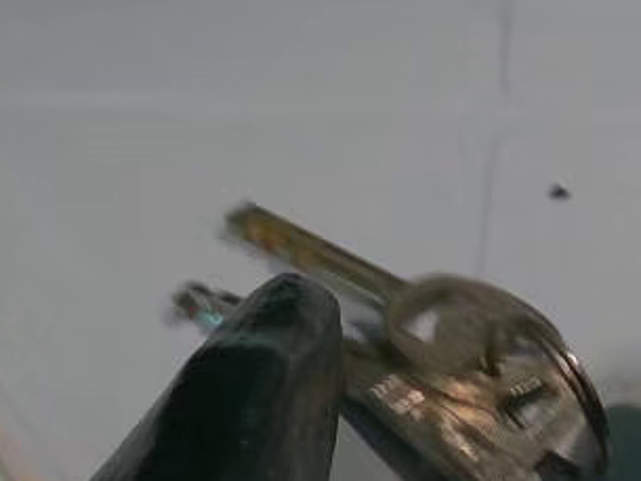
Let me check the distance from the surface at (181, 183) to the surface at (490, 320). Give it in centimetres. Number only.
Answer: 6.0
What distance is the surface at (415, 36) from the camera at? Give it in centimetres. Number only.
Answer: 17.9
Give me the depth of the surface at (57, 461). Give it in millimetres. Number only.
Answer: 110
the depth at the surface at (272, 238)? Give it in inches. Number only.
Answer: 5.3
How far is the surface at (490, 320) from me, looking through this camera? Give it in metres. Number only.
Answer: 0.112
